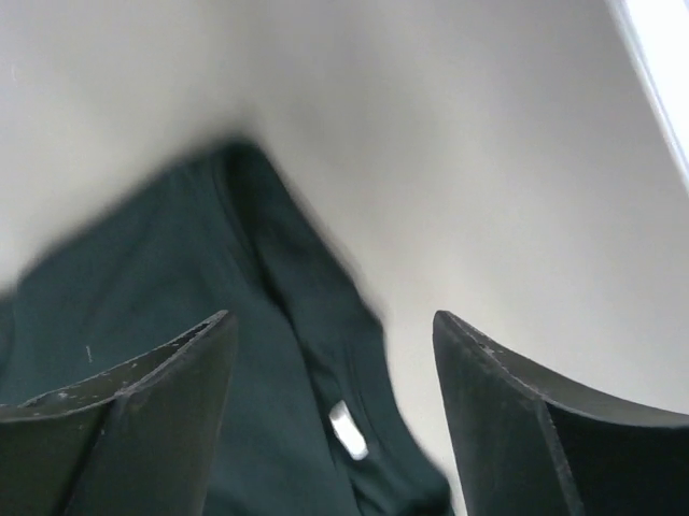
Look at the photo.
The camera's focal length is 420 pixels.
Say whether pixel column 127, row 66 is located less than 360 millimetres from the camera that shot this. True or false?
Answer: True
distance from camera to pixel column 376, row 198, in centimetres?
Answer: 19.8 centimetres
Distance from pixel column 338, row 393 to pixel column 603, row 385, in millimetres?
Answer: 145 millimetres
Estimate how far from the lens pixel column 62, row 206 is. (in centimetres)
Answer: 21.6 centimetres
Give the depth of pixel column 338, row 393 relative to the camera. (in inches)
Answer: 9.5 inches
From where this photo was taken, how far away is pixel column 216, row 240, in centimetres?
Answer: 21.2 centimetres
